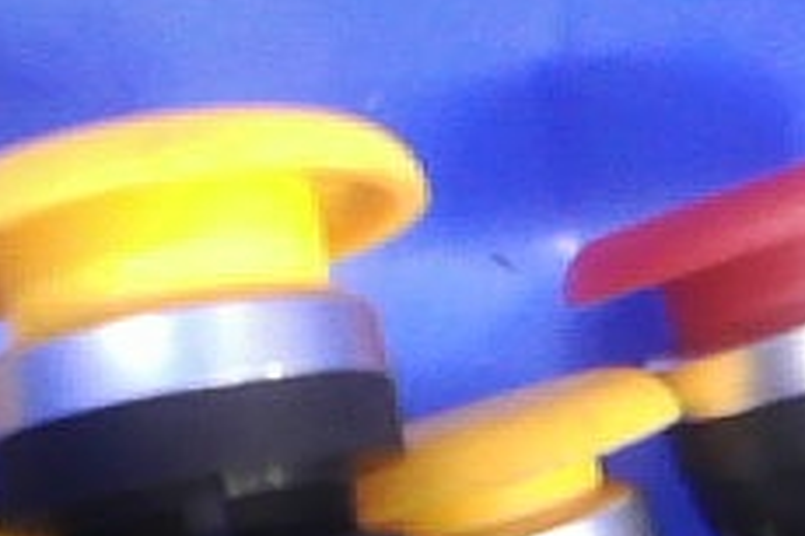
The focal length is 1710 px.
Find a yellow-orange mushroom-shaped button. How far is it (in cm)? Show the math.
Location: (82, 225)
Edges: (133, 116), (167, 306)
Apparent size = √((167 - 133)² + (306 - 116)²) = 193 px
Physical size ≈ 1.3 cm
Depth = focal length × physical size / apparent size = 1710 × 1.3 / 193 = 11.5 cm
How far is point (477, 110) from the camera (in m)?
0.172
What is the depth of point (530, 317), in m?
0.171
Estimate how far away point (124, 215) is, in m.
0.114
